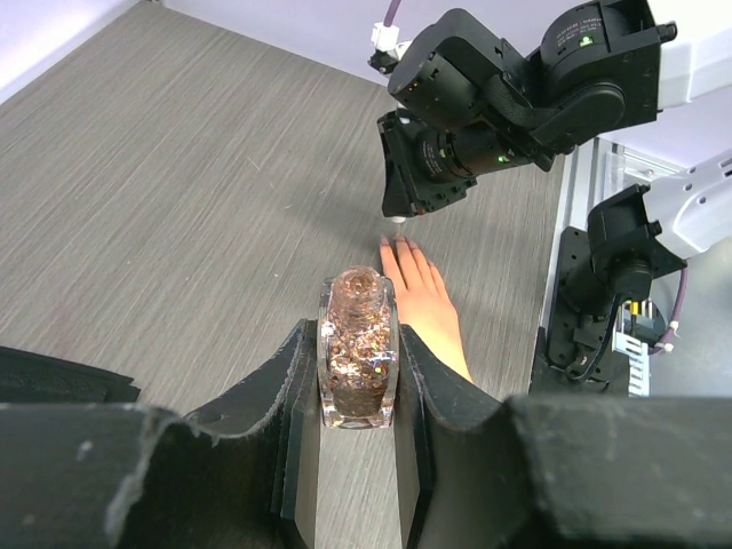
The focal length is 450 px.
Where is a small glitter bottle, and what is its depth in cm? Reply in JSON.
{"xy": [357, 319], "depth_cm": 11.0}
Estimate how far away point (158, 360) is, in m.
0.417
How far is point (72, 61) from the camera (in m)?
0.607
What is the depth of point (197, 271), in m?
0.470
